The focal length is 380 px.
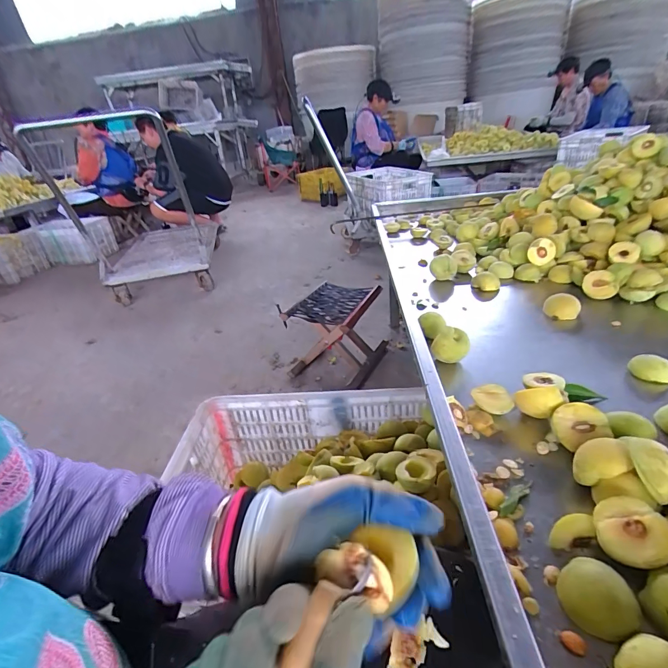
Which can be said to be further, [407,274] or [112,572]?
[407,274]

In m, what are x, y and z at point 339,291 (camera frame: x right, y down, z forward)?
(0.019, -0.136, 1.216)

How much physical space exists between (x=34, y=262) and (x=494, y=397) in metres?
2.770

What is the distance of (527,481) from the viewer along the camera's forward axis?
0.409m

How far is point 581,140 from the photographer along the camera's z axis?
6.273 feet

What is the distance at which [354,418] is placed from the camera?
73.3cm

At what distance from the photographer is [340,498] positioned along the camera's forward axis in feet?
0.781

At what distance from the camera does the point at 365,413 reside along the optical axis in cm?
72.7

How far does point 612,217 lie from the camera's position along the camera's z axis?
84.0 centimetres

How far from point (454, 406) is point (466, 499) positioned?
0.158 meters

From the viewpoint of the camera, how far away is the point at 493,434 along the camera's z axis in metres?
0.467

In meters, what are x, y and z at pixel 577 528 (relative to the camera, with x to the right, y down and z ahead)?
(0.225, 0.181, 0.350)

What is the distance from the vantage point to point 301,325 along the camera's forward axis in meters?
1.513

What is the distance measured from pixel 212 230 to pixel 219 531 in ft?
8.065

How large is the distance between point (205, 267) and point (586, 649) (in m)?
1.871

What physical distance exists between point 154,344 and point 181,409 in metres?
0.452

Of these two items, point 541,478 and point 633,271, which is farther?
point 633,271

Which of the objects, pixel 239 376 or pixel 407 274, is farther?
pixel 239 376

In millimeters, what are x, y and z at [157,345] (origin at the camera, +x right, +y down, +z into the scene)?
(-696, 45, 1490)

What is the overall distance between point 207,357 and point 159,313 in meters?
0.488

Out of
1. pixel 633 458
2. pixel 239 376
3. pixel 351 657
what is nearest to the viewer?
pixel 351 657

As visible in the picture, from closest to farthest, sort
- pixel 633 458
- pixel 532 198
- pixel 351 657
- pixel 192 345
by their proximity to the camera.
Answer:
pixel 351 657
pixel 633 458
pixel 532 198
pixel 192 345

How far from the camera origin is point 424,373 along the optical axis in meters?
0.498
